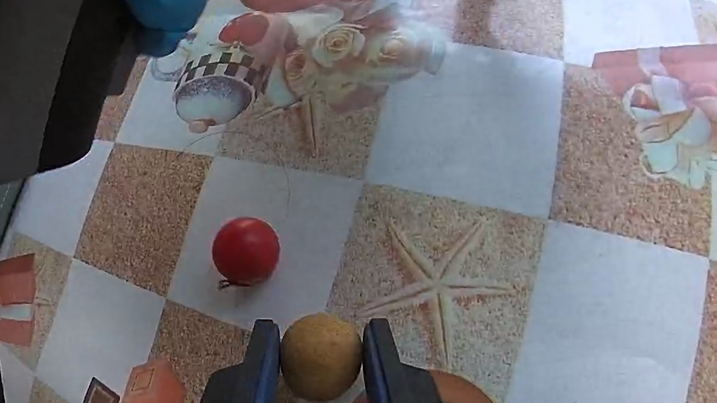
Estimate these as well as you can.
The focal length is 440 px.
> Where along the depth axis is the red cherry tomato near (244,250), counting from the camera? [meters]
0.146 m
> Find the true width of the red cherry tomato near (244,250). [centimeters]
2.4 cm
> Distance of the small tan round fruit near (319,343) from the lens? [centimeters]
11.4 cm
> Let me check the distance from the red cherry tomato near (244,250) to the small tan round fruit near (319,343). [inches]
1.9 in
